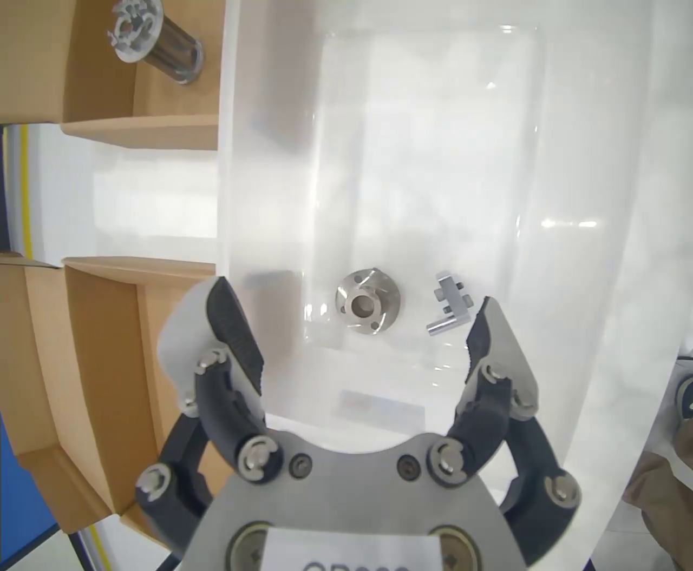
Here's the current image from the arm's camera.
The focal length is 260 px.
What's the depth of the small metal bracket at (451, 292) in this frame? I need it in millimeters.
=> 192 mm
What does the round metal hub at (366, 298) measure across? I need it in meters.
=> 0.050 m
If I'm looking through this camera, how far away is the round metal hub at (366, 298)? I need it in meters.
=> 0.205 m
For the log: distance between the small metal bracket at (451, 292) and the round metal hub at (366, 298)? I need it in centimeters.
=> 6.3 cm
